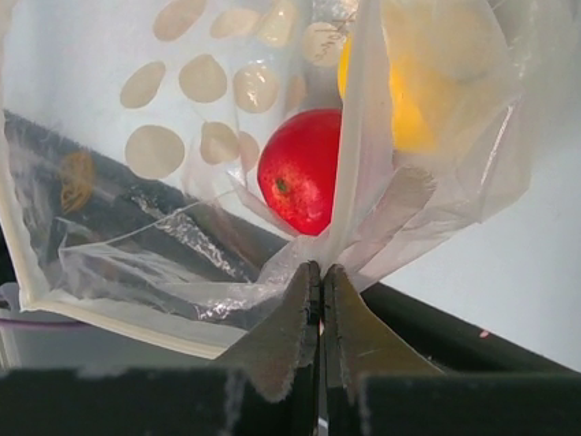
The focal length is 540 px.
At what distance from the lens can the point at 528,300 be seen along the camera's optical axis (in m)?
0.315

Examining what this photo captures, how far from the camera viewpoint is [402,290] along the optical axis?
37.4cm

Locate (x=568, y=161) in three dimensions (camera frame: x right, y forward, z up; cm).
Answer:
(14.8, 27.1, 3.0)

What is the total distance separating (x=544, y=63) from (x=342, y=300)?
20.9 cm

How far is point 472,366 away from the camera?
1.183ft

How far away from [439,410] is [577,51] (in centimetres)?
27.2

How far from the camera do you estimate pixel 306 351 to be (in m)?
0.086

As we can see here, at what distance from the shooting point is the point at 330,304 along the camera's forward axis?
111 mm

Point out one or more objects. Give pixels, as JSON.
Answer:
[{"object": "yellow-orange fruit", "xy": [431, 85]}]

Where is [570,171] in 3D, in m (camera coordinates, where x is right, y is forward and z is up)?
(0.150, 0.273, 0.025)

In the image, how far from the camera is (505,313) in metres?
0.329

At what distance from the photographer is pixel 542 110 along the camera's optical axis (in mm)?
265

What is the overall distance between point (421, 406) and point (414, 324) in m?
0.362

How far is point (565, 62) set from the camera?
0.253 meters
